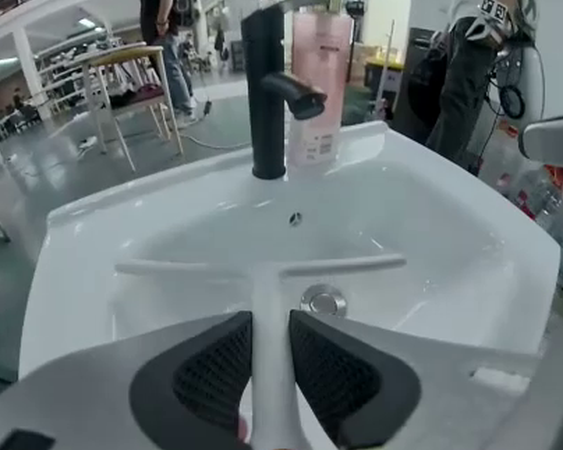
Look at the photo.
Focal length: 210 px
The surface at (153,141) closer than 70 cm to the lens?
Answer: No
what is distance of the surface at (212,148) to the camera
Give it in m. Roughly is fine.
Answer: 1.34 m
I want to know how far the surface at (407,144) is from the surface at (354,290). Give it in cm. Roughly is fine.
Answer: 29 cm
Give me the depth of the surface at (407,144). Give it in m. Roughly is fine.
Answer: 0.35 m
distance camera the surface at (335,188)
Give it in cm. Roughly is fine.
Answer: 28 cm
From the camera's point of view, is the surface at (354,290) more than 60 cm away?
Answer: No
